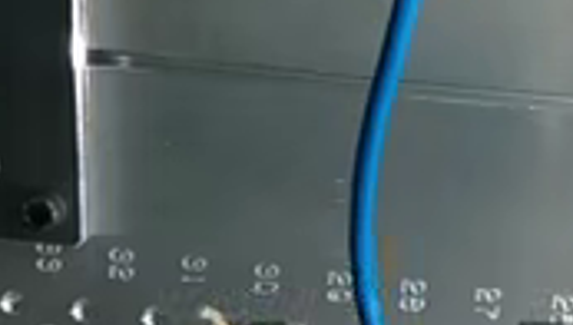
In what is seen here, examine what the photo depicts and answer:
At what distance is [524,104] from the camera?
24.4 cm

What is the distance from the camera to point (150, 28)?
25.9cm

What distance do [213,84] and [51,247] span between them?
65 millimetres

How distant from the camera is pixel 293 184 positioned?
0.856ft

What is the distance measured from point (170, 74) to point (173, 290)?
5.9 centimetres

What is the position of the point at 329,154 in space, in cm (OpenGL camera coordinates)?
(1.1, 0.2, -25.7)

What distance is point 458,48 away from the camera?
0.24 meters

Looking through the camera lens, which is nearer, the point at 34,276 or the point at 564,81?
the point at 564,81

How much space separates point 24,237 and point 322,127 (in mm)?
85

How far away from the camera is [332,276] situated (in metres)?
0.26

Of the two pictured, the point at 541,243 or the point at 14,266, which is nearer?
the point at 541,243

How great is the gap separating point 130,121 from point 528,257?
0.358ft

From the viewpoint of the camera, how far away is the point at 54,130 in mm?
266

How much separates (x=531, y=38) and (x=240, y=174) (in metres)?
0.08

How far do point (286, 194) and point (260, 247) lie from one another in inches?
0.66

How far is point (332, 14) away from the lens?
24.9 cm

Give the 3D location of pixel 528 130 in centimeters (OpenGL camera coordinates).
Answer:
(6.0, 0.8, -24.6)

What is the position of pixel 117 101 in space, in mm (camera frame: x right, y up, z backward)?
(-43, 16, -265)

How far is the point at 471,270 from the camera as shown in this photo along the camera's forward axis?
25.7 centimetres

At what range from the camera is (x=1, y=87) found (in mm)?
266
